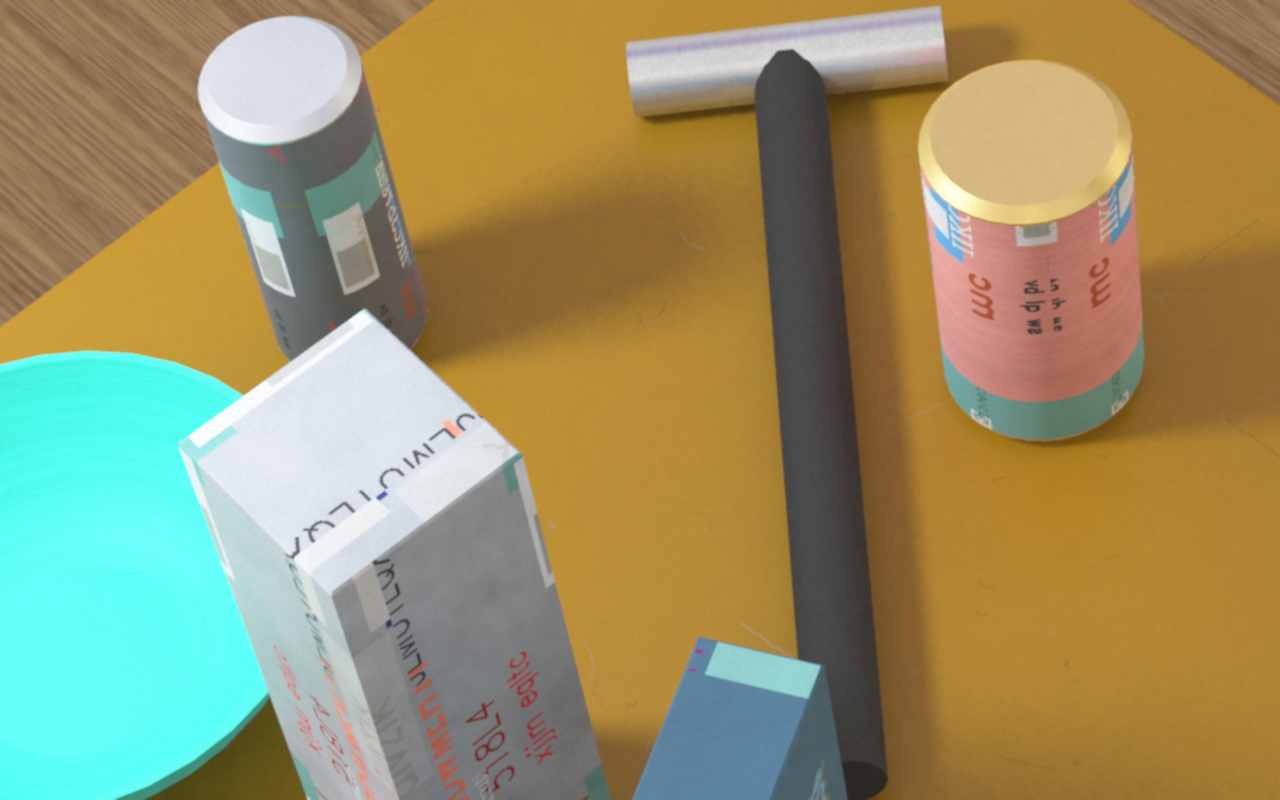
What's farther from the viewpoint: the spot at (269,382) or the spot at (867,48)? That would be the spot at (867,48).
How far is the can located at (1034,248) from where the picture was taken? The depth is 1.32 meters.
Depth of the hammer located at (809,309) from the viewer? Roughly 1.42 meters from the viewpoint.
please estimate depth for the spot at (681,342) It's about 1.45 meters away.
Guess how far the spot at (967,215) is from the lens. I'd estimate 1.32 meters.
